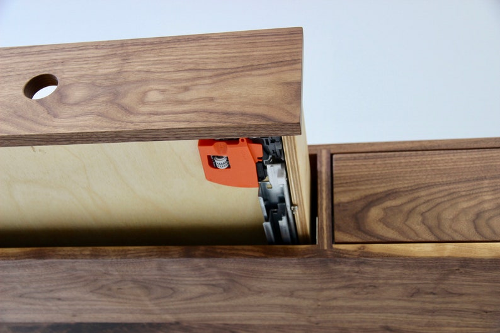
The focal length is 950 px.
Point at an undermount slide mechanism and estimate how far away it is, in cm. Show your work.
Pixel: (255, 174)
Opposite edges: (223, 140), (297, 242)
Apparent span = sqrt((297 - 223)^2 + (242 - 140)^2) = 126 px
Actual span ≈ 12.5 cm
Distance from the camera = focal length * actual span / apparent span = 950 * 12.5 / 126 = 94.2 cm
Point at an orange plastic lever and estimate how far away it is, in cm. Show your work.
Pixel: (230, 161)
Opposite edges: (199, 153), (256, 168)
Apparent span = sqrt((256 - 199)^2 + (168 - 153)^2) = 59 px
Actual span ≈ 5.7 cm
Distance from the camera = focal length * actual span / apparent span = 950 * 5.7 / 59 = 91.8 cm
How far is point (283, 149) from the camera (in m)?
0.902
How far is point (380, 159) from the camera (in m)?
1.075
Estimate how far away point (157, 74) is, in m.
0.902
